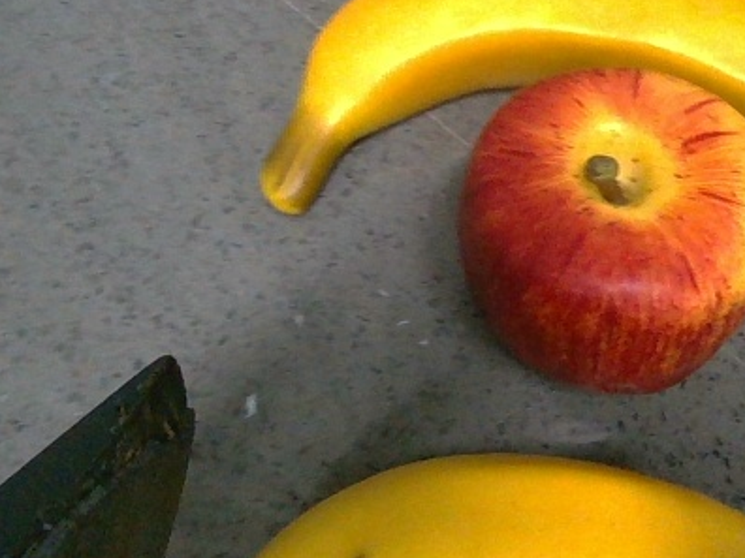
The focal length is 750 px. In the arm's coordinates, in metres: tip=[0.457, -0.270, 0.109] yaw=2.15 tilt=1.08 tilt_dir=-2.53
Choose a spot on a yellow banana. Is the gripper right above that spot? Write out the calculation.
Yellow banana: at (501, 551)
Spot straight below the gripper: (473, 465)
Error right in the image ≈ 0.005 m
Error up in the image ≈ -0.016 m
Image right, in the arm's axes = (cos(yaw), sin(yaw)) = (cos(2.15), sin(2.15)) = (-0.547, 0.837)
Image up, in the arm's axes = (-sin(yaw), cos(yaw)) = (-0.837, -0.547)
Move = error right × image right + error up × image up = 0.005 × (-0.547, 0.837) + (-0.016) × (-0.837, -0.547) = (0.011, 0.013) m
Goal = tip + move = (0.457, -0.270) + (0.011, 0.013) = (0.468, -0.257) m
Length of the move = √(0.011² + 0.013²) = 0.017 m
Lined up (within 0.02 m)? 0.017 < 0.02, so yes
